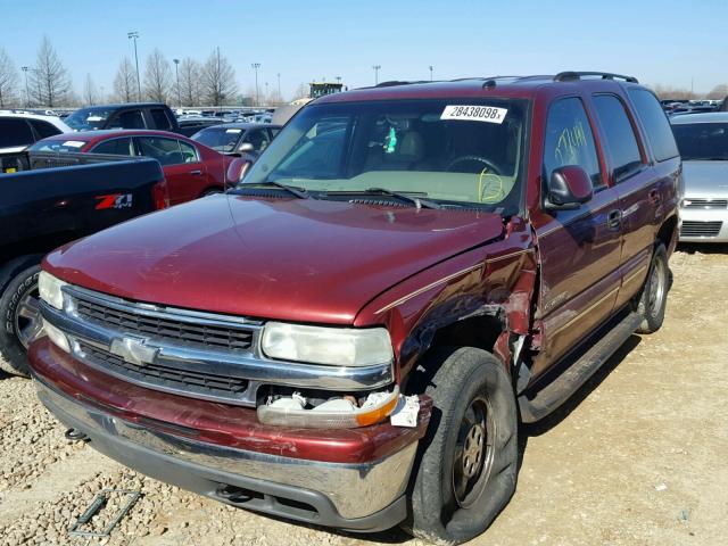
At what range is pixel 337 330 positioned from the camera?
2.34 m

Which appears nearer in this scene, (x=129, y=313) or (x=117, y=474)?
(x=129, y=313)

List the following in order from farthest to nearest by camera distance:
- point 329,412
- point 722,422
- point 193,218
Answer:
point 722,422, point 193,218, point 329,412

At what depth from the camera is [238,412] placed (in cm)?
251

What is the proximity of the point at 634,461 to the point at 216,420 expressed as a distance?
2450 millimetres

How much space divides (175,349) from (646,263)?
13.3 feet

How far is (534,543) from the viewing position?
10.0 ft

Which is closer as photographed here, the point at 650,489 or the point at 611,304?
the point at 650,489

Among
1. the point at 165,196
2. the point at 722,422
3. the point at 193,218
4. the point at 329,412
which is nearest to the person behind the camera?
the point at 329,412

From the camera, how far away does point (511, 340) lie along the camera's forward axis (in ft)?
11.1

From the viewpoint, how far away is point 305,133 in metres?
4.31

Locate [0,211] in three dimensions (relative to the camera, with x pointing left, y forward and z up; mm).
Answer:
(2251, 4352, 384)

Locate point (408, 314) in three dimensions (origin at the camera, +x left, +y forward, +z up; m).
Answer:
(-0.16, 2.48, -0.15)

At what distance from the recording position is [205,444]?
246 centimetres

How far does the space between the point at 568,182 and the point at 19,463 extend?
314 centimetres

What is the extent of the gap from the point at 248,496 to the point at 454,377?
2.94ft

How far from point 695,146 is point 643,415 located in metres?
7.36

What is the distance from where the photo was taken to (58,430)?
13.2 feet

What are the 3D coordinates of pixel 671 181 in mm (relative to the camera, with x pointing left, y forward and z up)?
(-2466, 5633, 734)

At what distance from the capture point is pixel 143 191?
5258 millimetres

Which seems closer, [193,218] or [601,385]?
[193,218]

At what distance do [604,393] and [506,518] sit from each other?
5.97ft

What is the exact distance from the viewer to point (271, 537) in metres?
3.05
